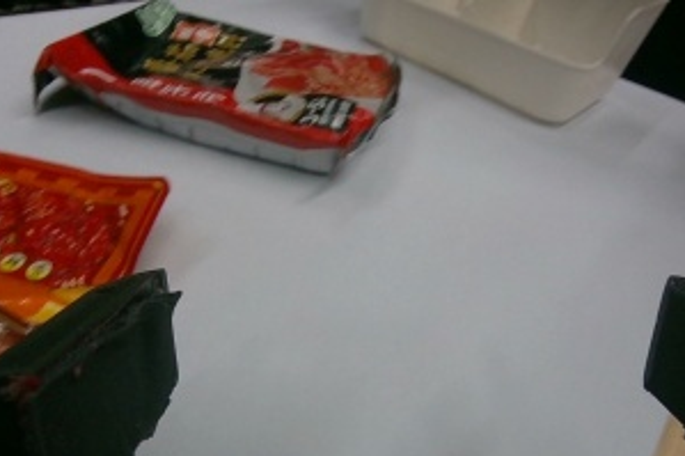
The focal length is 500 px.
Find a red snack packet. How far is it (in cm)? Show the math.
Location: (280, 99)
Endpoints: (55, 42), (383, 120)
Size in the image = sqrt((383 - 55)^2 + (120 - 42)^2) = 337 px
Real size ≈ 19.2 cm
Depth = focal length * real size / size in the image = 500 * 19.2 / 337 = 28.5 cm
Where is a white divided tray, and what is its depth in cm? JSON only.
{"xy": [548, 56], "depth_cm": 36.1}
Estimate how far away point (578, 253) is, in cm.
27.8
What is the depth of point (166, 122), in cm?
28.2
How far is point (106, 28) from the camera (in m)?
0.32
